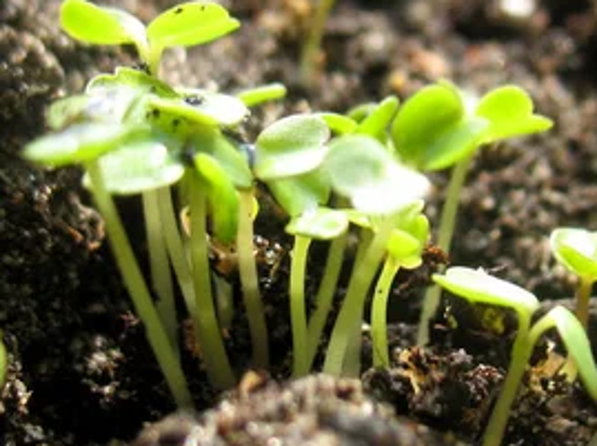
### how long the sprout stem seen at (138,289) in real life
approx. 29 mm

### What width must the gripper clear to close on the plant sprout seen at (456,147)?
approx. 17 mm

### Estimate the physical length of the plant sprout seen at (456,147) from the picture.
approx. 26 mm

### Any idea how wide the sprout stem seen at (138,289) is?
approx. 2 mm

